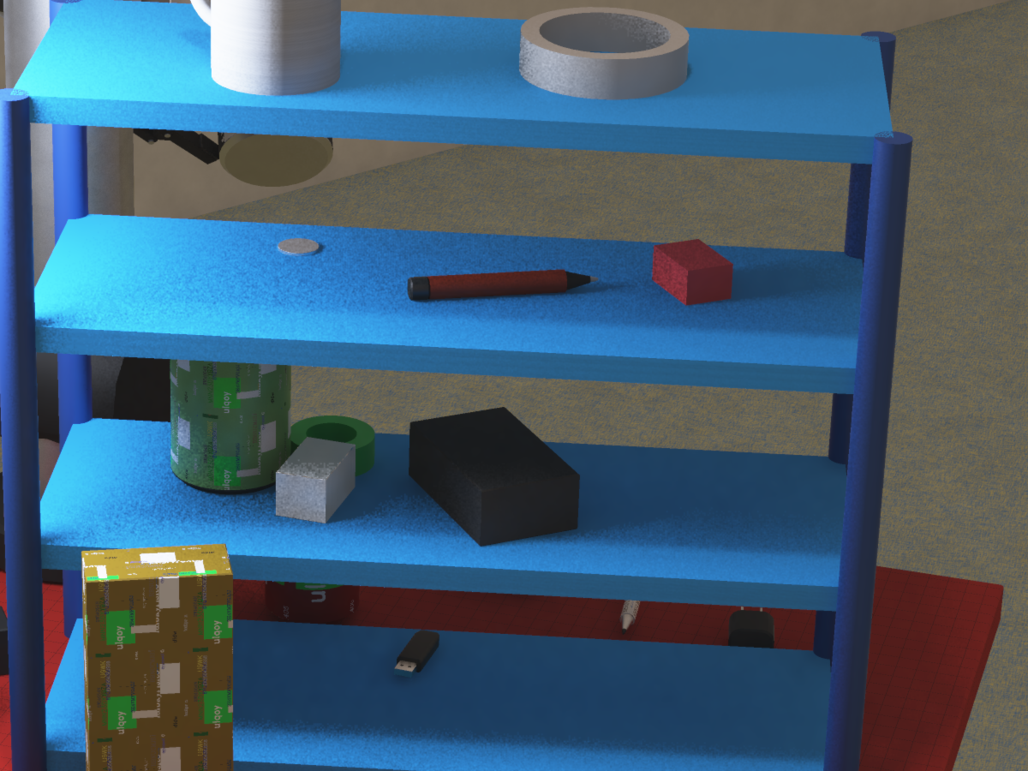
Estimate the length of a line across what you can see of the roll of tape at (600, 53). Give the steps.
Physical span ~ 9.6 cm
Edges: (520, 53), (687, 53)
Span in pixels = 687 - 520 = 167 px
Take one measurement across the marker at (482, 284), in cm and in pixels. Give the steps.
Physical span ~ 11.6 cm
Edges: (408, 288), (598, 278)
Span in pixels = sqrt((598 - 408)**2 + (288 - 278)**2) = 190 px
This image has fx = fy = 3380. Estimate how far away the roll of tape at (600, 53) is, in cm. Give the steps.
Depth = focal length * physical span / span in pixels = 3380 * 9.6 / 167 = 194.3 cm
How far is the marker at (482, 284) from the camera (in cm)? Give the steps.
Depth = focal length * physical span / span in pixels = 3380 * 11.6 / 190 = 206.4 cm
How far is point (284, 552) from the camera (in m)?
2.002
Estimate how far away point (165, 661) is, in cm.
194.7
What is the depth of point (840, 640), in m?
1.991
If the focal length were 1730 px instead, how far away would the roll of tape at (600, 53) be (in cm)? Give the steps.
Depth = focal length * physical span / span in pixels = 1730 * 9.6 / 167 = 99.4 cm
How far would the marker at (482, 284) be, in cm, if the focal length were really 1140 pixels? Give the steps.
Depth = focal length * physical span / span in pixels = 1140 * 11.6 / 190 = 69.6 cm
